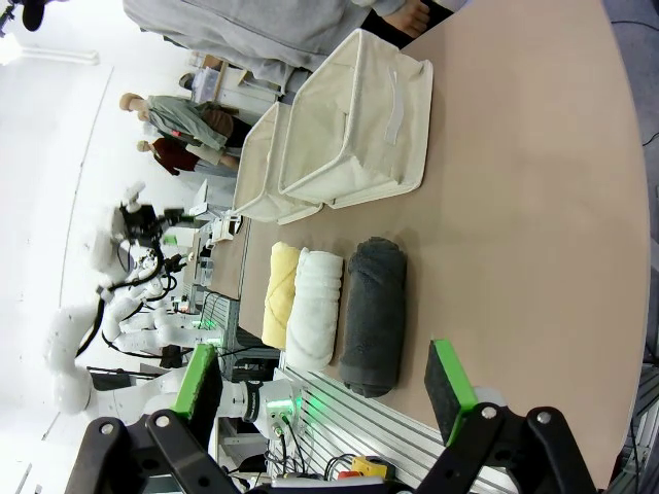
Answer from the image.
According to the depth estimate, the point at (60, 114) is 410 centimetres from the camera.
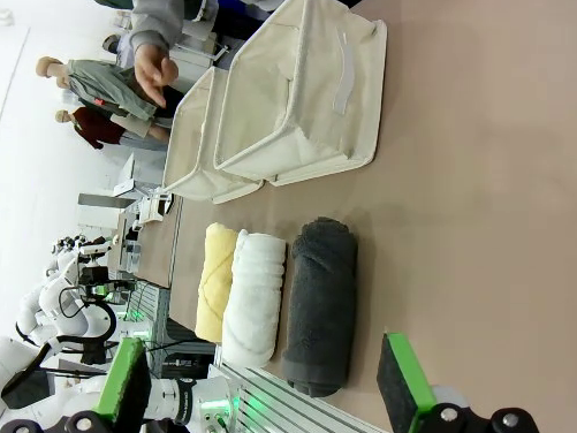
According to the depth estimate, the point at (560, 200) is 30 centimetres from the camera.
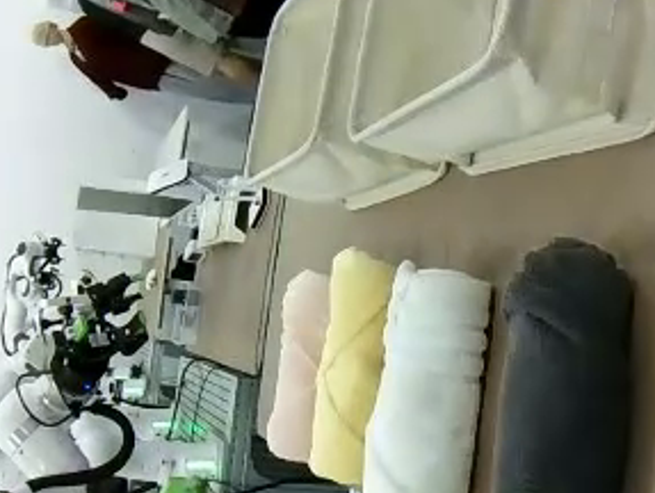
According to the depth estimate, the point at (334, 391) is 78 centimetres from the camera.
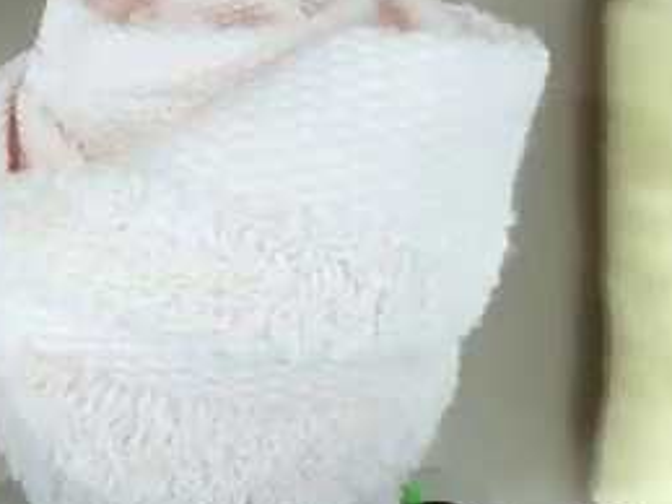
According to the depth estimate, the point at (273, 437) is 9 centimetres from the camera.
